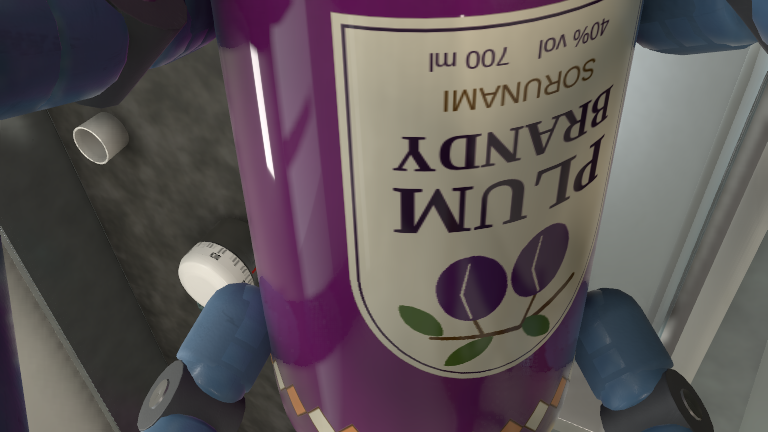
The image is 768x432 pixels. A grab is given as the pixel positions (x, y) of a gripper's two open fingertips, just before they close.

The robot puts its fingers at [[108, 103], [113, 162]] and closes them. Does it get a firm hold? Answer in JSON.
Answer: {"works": true}

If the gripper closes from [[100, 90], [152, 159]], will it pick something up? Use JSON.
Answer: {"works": false, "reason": "slips"}

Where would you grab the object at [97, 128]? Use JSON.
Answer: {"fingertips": [[84, 104], [131, 159]]}

